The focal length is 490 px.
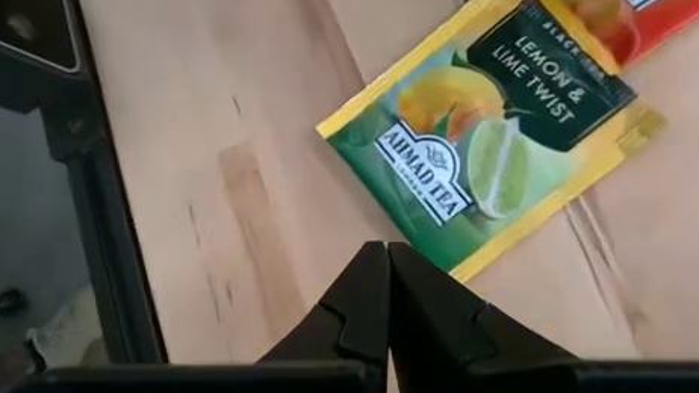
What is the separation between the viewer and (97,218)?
0.586 feet

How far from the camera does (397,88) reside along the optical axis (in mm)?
155

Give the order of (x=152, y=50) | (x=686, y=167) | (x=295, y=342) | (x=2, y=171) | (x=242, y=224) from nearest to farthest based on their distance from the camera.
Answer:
(x=295, y=342) → (x=686, y=167) → (x=242, y=224) → (x=152, y=50) → (x=2, y=171)

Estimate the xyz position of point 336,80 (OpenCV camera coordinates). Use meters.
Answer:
(-0.004, -0.039, 0.164)

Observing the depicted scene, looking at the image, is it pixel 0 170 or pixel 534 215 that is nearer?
pixel 534 215

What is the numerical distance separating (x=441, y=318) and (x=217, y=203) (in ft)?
0.376

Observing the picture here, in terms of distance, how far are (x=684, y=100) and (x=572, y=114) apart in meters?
0.030

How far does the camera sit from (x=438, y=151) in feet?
0.483

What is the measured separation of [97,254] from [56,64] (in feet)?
0.225

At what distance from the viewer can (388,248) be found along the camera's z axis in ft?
0.335

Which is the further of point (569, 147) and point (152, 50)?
point (152, 50)

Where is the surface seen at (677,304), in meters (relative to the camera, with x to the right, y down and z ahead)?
(0.086, 0.028, 0.130)

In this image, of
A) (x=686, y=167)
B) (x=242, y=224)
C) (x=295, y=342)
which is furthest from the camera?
(x=242, y=224)

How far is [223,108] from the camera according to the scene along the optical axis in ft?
0.569

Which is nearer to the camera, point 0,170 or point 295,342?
point 295,342

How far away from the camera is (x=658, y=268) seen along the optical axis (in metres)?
0.132

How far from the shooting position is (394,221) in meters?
0.149

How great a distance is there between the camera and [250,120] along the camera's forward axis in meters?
0.170

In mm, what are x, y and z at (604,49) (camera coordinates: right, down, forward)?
(73, -43, 140)

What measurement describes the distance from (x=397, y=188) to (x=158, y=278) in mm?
88

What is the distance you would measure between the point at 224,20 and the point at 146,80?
3.8 centimetres

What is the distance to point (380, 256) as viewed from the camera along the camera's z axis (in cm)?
9.7

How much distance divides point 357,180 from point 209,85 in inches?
2.63
